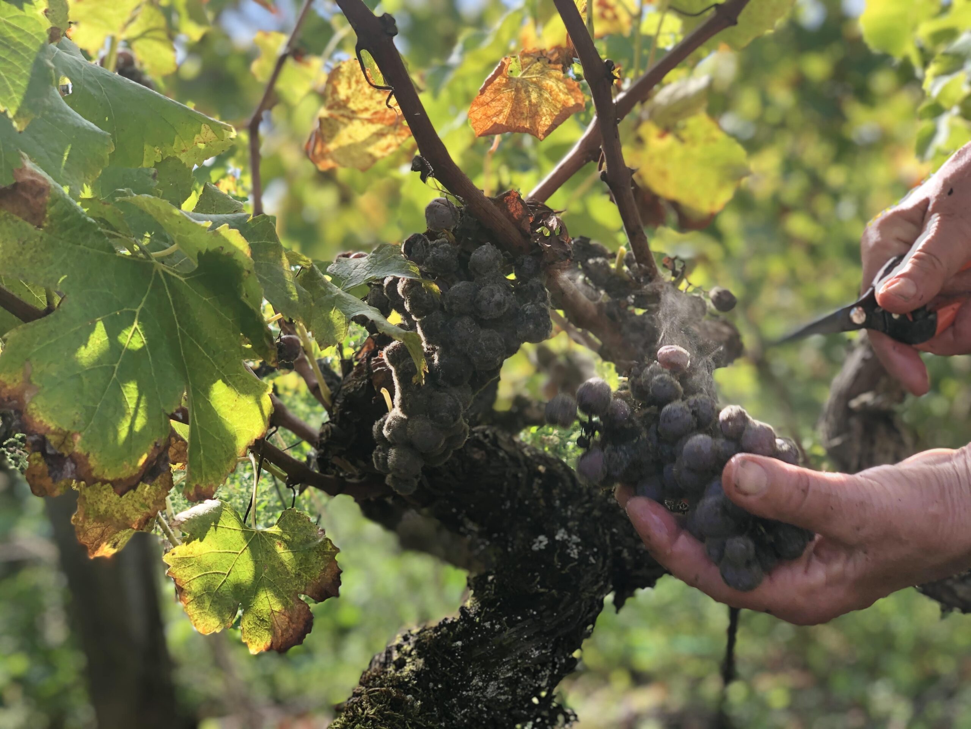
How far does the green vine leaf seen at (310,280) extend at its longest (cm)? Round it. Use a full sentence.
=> A ruler laid along the green vine leaf seen at (310,280) would read about 12 cm.
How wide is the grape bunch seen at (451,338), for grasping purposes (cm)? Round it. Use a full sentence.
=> The estimated width of the grape bunch seen at (451,338) is 9 cm.
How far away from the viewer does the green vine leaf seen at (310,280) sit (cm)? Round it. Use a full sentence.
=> The camera depth at the green vine leaf seen at (310,280) is 53 cm.
